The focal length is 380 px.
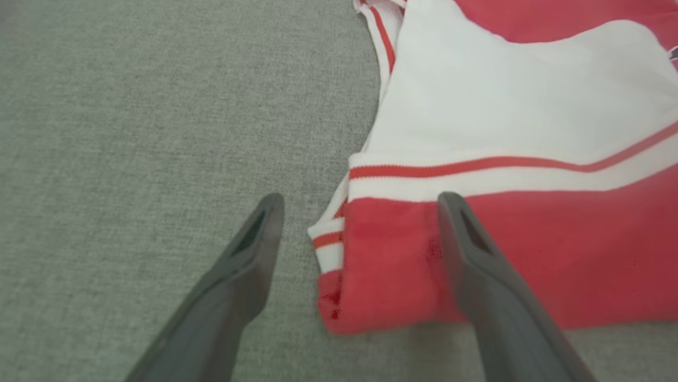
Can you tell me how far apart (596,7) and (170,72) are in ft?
0.800

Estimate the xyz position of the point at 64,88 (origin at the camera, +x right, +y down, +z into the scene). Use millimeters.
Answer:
(-113, -42, 158)

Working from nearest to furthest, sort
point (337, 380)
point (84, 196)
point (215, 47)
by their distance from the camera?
point (337, 380), point (84, 196), point (215, 47)

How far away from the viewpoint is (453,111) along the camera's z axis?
15.2 centimetres

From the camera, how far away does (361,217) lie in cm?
12.0

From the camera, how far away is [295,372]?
104 millimetres

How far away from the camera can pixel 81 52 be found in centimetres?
17.3

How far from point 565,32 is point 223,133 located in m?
0.184

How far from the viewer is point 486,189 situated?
0.127 metres

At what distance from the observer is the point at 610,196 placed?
0.419ft

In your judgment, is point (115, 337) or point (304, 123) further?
point (304, 123)

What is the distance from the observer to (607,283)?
0.115 meters

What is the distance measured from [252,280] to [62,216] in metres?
0.083

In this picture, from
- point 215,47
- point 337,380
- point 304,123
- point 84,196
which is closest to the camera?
point 337,380

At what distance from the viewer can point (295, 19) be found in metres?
0.199

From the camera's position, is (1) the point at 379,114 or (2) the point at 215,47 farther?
(2) the point at 215,47

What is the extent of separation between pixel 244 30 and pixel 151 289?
0.433 feet

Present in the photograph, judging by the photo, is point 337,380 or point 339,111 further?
point 339,111

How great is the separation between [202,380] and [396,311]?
0.190ft

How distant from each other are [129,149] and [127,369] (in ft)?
0.252

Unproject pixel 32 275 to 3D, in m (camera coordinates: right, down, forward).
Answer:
(-0.092, 0.025, 0.114)

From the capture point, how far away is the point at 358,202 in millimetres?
122

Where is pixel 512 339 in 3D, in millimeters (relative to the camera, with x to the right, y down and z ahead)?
(32, 27, 66)
